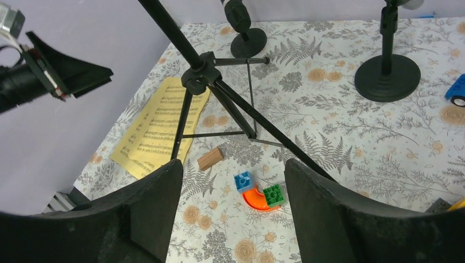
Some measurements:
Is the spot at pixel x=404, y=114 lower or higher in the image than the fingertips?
The spot at pixel x=404, y=114 is higher in the image.

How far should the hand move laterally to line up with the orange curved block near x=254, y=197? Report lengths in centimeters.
Something like 3.9 cm right.

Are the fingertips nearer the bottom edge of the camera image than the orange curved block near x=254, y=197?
No.

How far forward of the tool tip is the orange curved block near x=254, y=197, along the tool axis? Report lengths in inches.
4.8 in or so.

